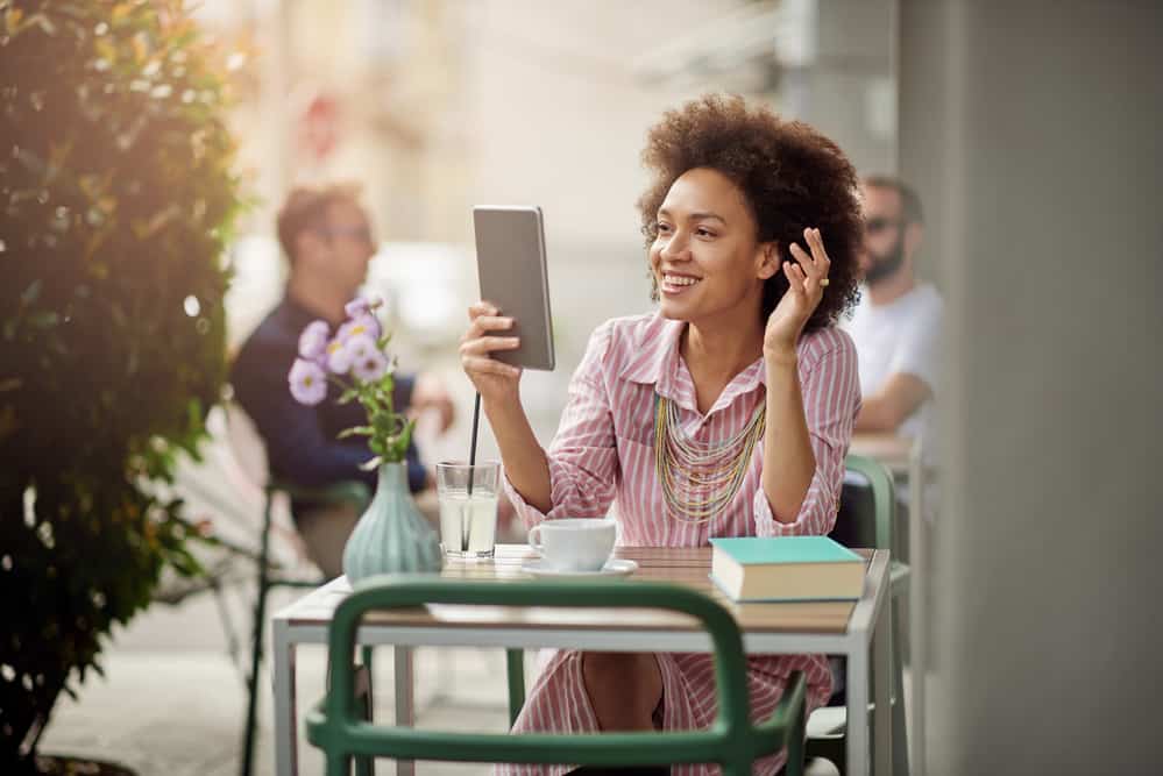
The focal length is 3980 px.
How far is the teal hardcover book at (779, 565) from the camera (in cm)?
467.5
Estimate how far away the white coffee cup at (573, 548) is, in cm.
478.5
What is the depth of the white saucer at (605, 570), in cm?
482.6
